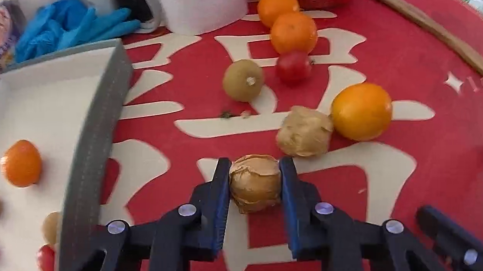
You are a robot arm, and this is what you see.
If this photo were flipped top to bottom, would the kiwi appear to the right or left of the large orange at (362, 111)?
left
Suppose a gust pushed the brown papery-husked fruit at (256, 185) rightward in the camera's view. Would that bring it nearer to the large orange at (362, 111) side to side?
yes
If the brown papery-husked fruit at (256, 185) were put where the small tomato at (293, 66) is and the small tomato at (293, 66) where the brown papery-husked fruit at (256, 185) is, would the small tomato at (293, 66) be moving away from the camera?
no
